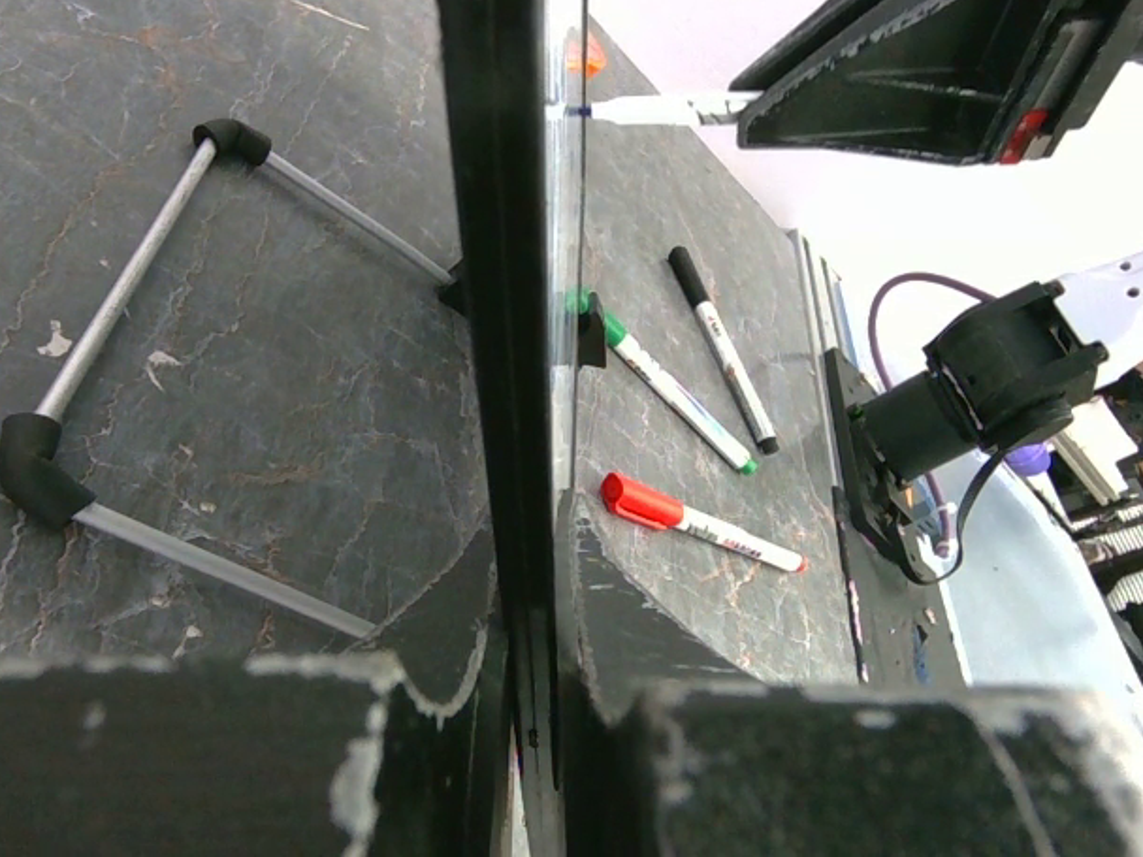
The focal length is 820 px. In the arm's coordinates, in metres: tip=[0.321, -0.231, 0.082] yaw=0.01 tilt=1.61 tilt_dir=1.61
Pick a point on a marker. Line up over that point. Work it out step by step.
Marker: pixel (763, 432)
Going straight down, the gripper lands at: (316, 663)
Gap right in the picture ≈ 0.239 m
Gap up in the picture ≈ 0.209 m
Picture right, in the arm's axes = (cos(yaw), sin(yaw)) = (cos(0.01), sin(0.01)) = (1.000, 0.010)
Picture up, in the arm's axes = (-sin(yaw), cos(yaw)) = (-0.010, 1.000)
Move = gap right · picture right + gap up · picture up = 0.239 · (1.000, 0.010) + 0.209 · (-0.010, 1.000) = (0.237, 0.211) m
Target = tip + move = (0.321, -0.231) + (0.237, 0.211) = (0.558, -0.020) m
Length of the move = √(0.237² + 0.211²) = 0.317 m
Lined up before the move (within 0.02 m)? 0.317 ≥ 0.02, so no
